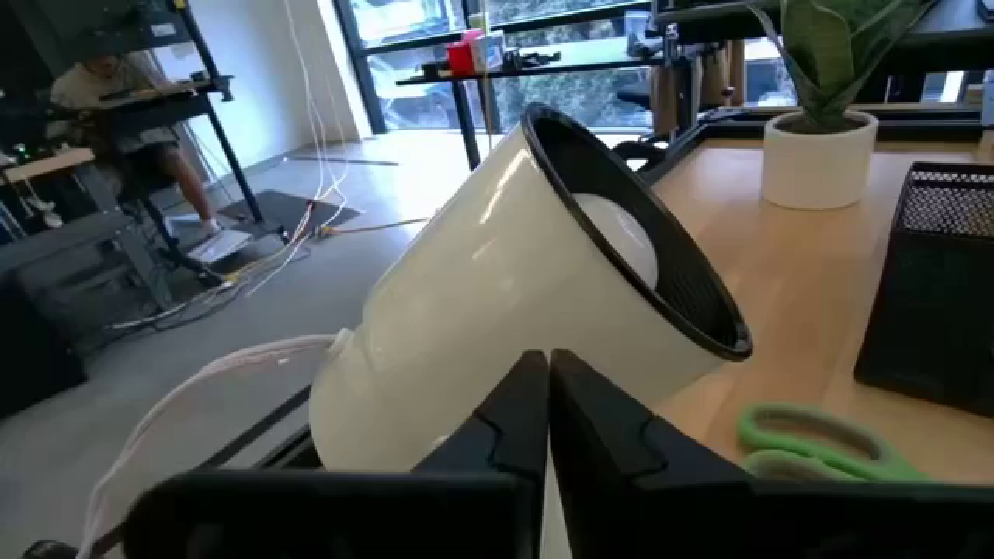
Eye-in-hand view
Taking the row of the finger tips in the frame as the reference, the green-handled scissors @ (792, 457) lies below it.
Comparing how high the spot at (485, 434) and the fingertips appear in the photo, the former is lower.
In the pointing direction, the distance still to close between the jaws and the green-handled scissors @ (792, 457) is 4.5 in.
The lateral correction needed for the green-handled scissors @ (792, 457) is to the right.
